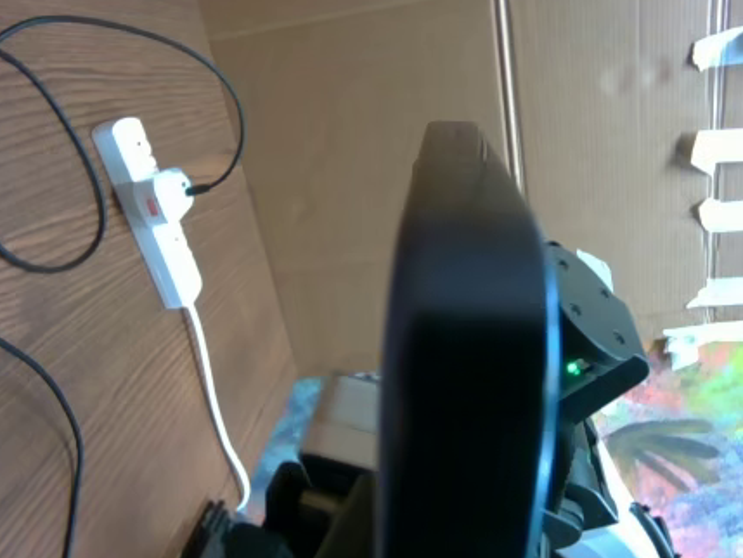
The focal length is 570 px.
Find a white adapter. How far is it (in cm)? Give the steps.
Location: (155, 201)
Edges: (122, 118), (198, 294)
Apparent span = √((198 − 122)² + (294 − 118)²) = 192 px
Physical span ≈ 20.6 cm
Depth = focal length × physical span / apparent span = 570 × 20.6 / 192 = 61.2 cm
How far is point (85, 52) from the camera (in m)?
0.55
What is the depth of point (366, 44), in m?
0.84
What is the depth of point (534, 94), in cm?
86.0
